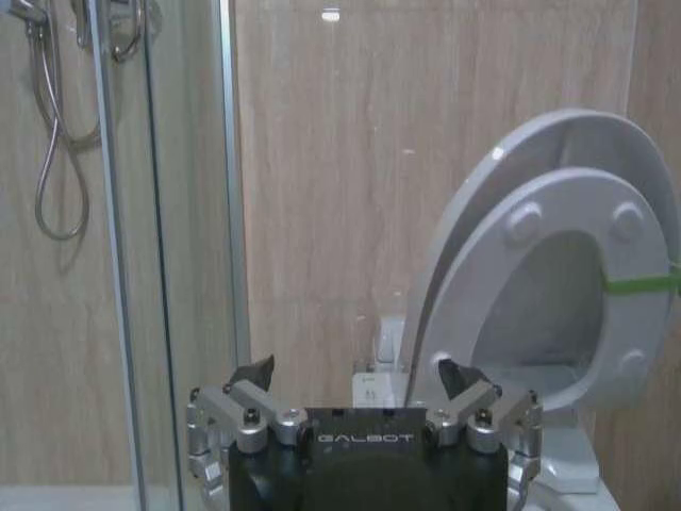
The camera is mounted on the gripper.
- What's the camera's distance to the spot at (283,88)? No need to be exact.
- Estimated at 950 mm.
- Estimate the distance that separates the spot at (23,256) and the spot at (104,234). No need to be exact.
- I get 244 mm.
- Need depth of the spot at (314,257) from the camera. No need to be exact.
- The spot at (314,257) sits about 1020 mm away.
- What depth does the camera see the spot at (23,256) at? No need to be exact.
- Close to 1002 mm.
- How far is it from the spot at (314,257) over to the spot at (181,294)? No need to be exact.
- approx 391 mm
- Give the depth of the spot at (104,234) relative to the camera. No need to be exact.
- Approximately 992 mm.
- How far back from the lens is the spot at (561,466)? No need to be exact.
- About 671 mm.
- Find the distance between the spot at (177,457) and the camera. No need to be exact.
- Roughly 648 mm.
